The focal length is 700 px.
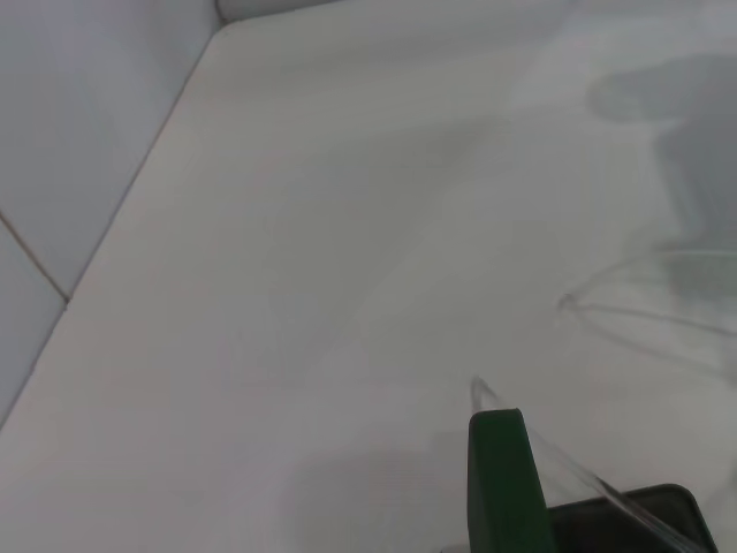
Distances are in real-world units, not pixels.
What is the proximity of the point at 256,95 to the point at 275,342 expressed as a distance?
29.0cm

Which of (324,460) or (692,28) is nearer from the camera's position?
(324,460)

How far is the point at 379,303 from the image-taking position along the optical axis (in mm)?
389

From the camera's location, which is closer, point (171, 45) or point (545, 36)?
point (545, 36)

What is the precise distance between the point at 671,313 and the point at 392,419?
0.466 feet

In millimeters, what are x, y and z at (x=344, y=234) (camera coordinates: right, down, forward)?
(-10, -29, 440)

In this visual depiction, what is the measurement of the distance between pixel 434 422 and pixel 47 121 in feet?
1.02

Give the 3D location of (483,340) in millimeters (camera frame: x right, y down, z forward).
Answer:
(62, 31, 353)

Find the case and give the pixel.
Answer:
(498, 484)

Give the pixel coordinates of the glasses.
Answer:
(576,472)

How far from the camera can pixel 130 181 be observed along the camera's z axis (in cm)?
53.7

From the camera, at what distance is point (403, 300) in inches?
15.23

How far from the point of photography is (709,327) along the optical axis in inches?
12.80

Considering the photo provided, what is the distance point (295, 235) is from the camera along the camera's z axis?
1.480ft

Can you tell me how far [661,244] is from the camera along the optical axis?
14.50 inches

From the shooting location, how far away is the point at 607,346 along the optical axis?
0.33 m

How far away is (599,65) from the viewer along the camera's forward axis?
19.80 inches

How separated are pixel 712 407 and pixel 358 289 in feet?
0.62

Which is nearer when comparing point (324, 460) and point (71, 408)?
point (324, 460)
